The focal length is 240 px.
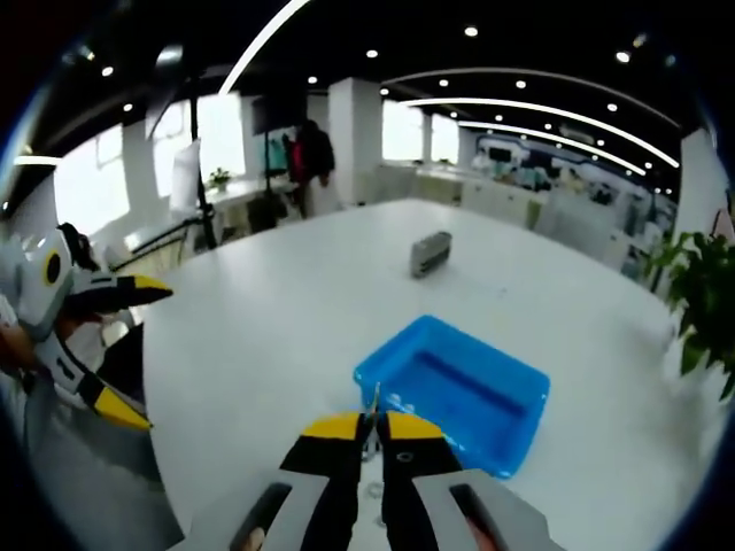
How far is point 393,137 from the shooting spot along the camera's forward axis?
176.00 inches

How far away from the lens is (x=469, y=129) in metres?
4.844

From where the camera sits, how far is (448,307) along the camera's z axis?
0.389 m

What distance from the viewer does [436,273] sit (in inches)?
19.18

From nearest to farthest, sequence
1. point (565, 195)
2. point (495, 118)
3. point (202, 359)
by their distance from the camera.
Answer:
point (202, 359) → point (565, 195) → point (495, 118)

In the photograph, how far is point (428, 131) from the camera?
15.979ft

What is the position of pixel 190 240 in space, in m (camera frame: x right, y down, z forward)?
(-1.536, -0.439, 1.621)

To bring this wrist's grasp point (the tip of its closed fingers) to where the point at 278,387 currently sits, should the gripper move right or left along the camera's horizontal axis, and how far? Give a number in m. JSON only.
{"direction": "left", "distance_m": 0.112}

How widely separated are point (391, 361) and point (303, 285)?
0.844 ft

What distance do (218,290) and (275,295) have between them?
140 mm

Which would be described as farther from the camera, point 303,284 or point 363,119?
point 363,119

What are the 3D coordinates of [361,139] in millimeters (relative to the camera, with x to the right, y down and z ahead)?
(-158, -2452, 3365)

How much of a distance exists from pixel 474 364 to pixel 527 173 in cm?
521.7

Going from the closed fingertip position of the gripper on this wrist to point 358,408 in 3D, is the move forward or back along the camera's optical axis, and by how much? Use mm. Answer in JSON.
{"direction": "forward", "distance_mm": 113}

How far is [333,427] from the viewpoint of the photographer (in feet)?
0.288

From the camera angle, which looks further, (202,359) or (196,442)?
(202,359)

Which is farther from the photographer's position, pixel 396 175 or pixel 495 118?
pixel 495 118

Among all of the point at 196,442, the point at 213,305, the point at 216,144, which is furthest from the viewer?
the point at 216,144

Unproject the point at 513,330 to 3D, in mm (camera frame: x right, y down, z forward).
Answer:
(226, 60, 335)

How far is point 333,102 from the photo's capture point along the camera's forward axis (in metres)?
3.087

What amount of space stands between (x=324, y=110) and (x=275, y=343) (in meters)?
4.858

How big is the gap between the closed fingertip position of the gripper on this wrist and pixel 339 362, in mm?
175

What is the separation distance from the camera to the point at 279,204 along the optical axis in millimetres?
2105

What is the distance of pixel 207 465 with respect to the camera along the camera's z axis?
156 millimetres

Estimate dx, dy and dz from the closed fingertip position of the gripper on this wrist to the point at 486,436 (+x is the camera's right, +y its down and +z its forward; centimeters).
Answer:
(11.3, 8.6, 7.1)

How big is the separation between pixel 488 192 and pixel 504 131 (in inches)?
157.98

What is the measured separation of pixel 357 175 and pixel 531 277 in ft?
12.270
